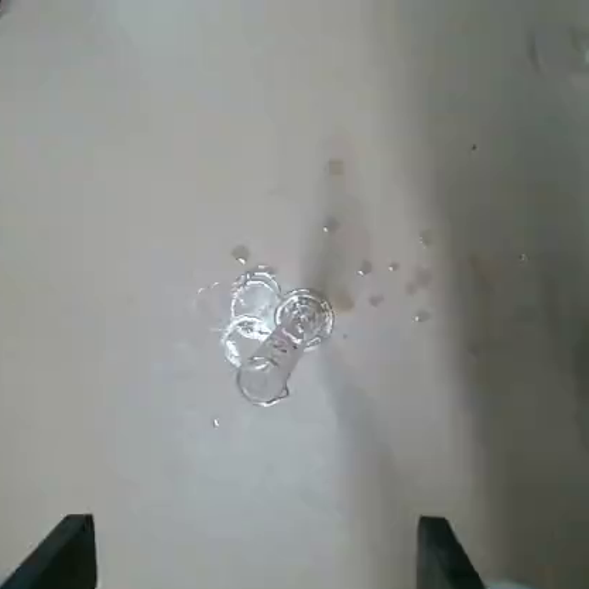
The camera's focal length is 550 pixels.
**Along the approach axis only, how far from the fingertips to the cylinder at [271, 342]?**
about 41.9 centimeters

